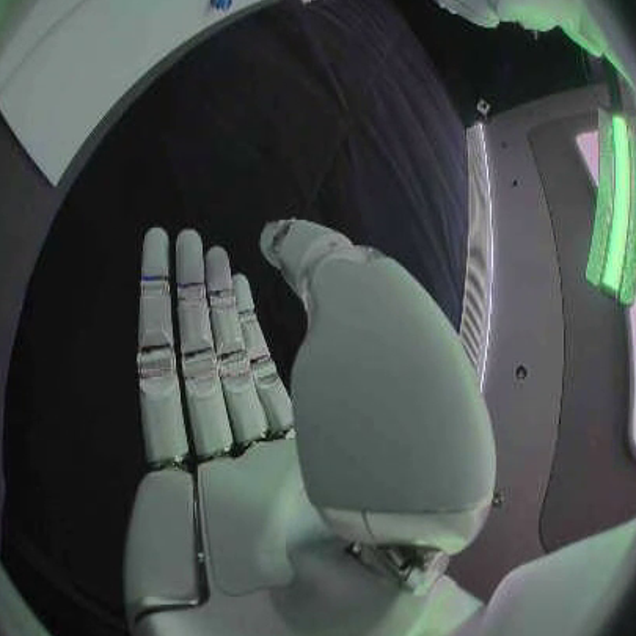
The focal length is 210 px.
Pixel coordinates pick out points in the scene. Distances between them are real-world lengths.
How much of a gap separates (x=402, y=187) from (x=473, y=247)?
44.97 inches

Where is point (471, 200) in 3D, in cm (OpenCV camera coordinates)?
(153.7, -92.1, 166.0)

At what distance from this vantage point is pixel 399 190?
100.4cm

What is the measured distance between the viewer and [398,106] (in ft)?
3.22

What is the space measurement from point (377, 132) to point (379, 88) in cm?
28.1

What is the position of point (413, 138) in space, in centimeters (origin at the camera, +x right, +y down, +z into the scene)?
(61.7, -90.0, 108.0)

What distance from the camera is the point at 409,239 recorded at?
3.503 feet

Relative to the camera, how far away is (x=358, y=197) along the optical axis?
84.3 centimetres

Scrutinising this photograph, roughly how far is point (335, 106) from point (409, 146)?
1.893 ft

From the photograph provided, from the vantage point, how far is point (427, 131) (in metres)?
1.19

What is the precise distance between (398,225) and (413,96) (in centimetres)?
91.7

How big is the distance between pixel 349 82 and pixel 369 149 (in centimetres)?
30.0

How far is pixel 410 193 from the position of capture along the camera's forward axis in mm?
1065

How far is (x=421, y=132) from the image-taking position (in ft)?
3.73

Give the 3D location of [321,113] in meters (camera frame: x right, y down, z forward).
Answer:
(0.021, -0.653, 0.695)

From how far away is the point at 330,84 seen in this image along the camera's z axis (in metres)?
0.71

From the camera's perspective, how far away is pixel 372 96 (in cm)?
86.1
